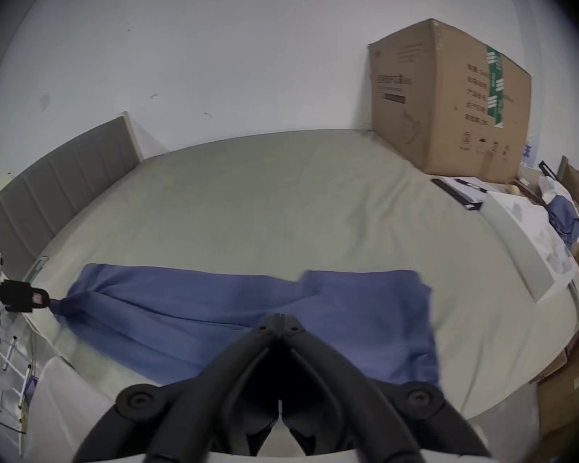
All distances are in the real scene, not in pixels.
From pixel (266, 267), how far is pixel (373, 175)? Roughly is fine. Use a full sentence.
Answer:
A straight line from pixel (266, 267) to pixel (373, 175) would be 40cm long.
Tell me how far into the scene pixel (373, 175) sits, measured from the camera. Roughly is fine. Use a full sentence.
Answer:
The estimated depth of pixel (373, 175) from the camera is 52cm.
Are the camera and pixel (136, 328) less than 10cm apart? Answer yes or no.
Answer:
No.
